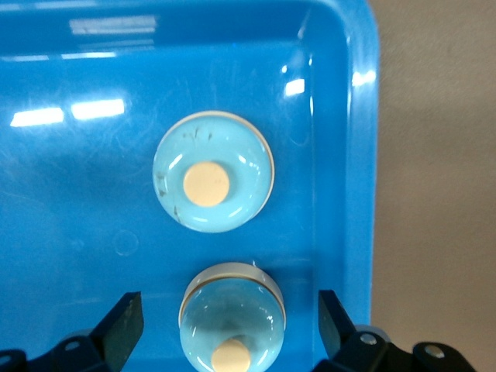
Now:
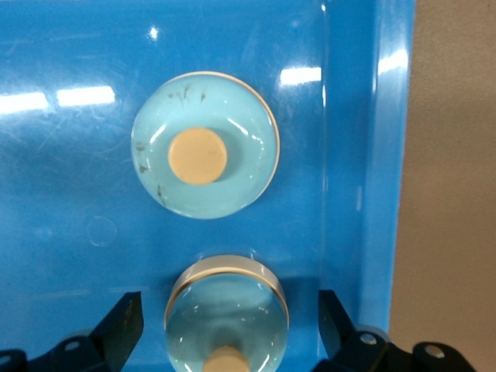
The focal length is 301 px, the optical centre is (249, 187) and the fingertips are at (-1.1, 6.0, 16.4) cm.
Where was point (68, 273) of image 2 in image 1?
[97, 281]
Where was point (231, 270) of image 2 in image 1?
[235, 275]
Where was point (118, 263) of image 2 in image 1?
[139, 271]
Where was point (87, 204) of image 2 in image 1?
[114, 220]
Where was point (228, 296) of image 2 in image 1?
[233, 297]
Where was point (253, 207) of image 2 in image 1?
[254, 220]
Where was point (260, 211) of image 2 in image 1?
[260, 223]
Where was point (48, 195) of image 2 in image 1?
[82, 212]
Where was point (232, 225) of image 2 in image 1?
[237, 236]
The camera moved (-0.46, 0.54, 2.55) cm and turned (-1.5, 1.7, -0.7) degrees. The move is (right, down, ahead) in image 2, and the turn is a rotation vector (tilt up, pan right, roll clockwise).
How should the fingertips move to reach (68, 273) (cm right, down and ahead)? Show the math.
Same point in image 1: (97, 281)
Lens distortion: small
With the camera's turn undone = (97, 281) rotated by (1.5, -1.7, 0.7) degrees = (86, 272)
Disparity in x = 86 - 68 = 18 px
Pixels from centre = 86 - 249 = -163 px
Depth = (focal length * move right - pixels from centre * move ahead) / disparity = (301 * (-0.46) - (-163) * 2.55) / 18 = (-138.46 - (-415.65)) / 18 = 277.19 / 18 = 15.4 cm
Right of the camera: about -9.4 cm
Down from the camera: about 4.5 cm
Offset = (right, down, depth) - fingertips = (-9.4, 4.5, 15.4) - (-1.1, 6.0, 16.4) = (-8.3, -1.5, -1.0) cm
Would the fingertips close on that exact spot? no
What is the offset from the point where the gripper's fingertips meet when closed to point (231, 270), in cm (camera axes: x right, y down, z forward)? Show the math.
Same point in image 1: (235, 275)
Lens distortion: small
With the camera's turn undone = (235, 275) rotated by (1.5, -1.7, 0.7) degrees = (225, 266)
Disparity in x = 225 - 231 = -6 px, too small to triangulate
Estimated depth: about 14.5 cm
Right of the camera = (x - centre x) * depth / focal length = (231 - 249) * 14.5 / 301 = -0.9 cm
Down from the camera = (y - centre y) * depth / focal length = (270 - 187) * 14.5 / 301 = 4.0 cm
Offset = (right, down, depth) - fingertips = (-0.9, 4.0, 14.5) - (-1.1, 6.0, 16.4) = (0.2, -2.0, -1.9) cm
Would the fingertips close on that exact spot? no
